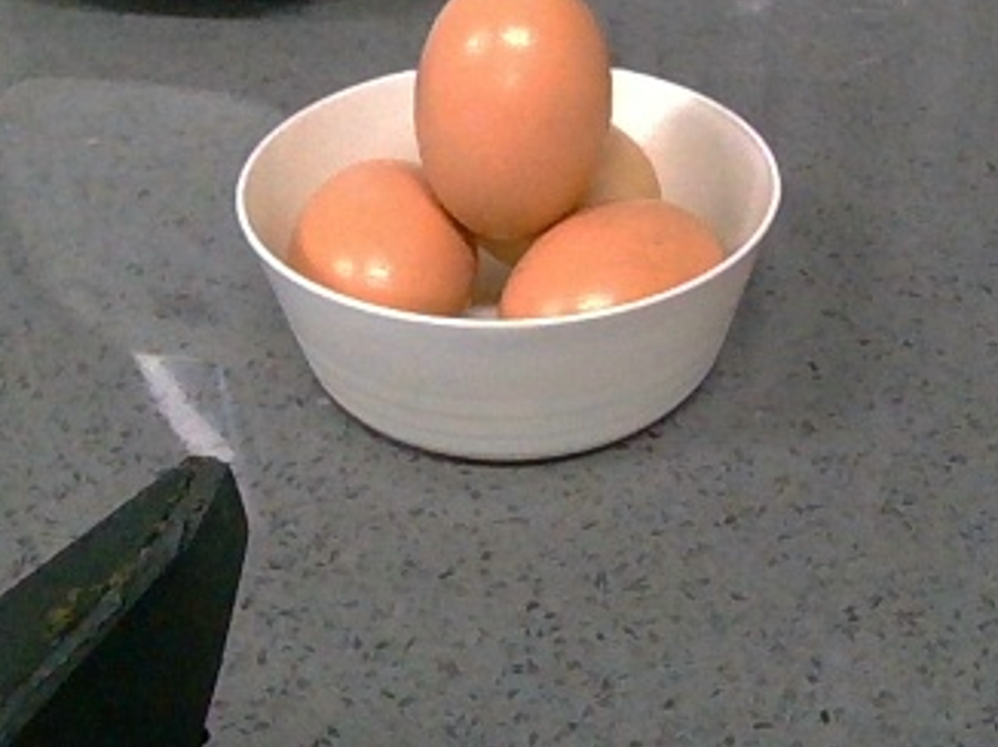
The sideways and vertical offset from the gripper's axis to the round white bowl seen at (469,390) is 4 cm left and 8 cm down.
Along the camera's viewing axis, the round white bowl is 24 cm out.
